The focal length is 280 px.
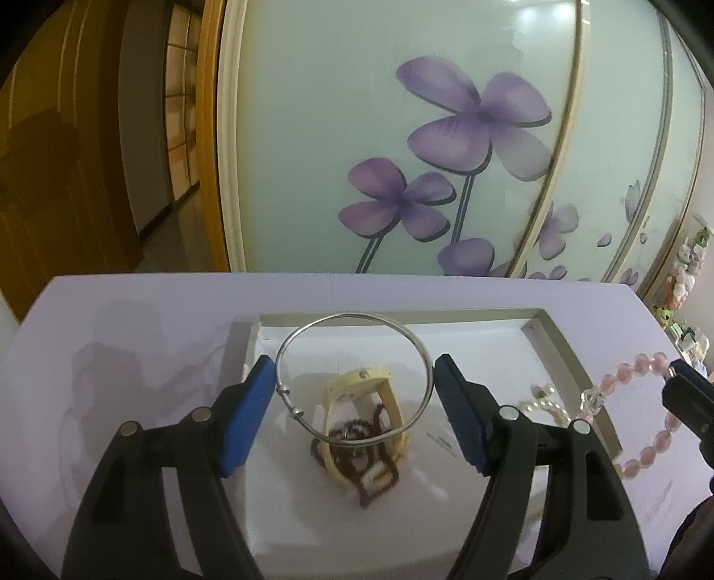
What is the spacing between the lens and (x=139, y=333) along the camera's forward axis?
0.20 m

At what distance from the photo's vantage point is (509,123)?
482 mm

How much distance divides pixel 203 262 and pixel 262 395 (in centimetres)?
178.3

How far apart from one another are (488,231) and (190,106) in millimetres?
2899

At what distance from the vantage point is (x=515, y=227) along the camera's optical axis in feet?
2.24

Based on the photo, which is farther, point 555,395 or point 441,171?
point 441,171

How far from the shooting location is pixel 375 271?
72.5 cm

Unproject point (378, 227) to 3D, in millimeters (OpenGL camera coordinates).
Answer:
(53, 151, -641)

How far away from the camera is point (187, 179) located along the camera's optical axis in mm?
2248

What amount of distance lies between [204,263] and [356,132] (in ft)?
4.88

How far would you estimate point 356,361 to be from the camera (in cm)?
21.3

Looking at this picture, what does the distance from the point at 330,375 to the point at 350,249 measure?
0.50m

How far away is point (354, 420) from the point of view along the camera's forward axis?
174 millimetres

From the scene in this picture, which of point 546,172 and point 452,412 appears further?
point 546,172

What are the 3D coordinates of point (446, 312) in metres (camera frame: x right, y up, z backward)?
(0.082, -0.020, -0.239)

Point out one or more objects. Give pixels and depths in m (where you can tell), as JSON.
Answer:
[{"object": "dark brown bead string", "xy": [347, 460]}, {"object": "lilac table", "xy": [134, 321], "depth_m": 0.206}, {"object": "thin silver metal bangle", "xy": [355, 379]}, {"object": "white pearl strand", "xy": [549, 406]}, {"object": "shallow white tray", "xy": [542, 326], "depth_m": 0.251}, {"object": "cream-coloured wristwatch", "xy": [357, 402], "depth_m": 0.186}]

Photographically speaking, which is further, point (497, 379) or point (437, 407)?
point (497, 379)

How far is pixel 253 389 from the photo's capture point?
0.293ft
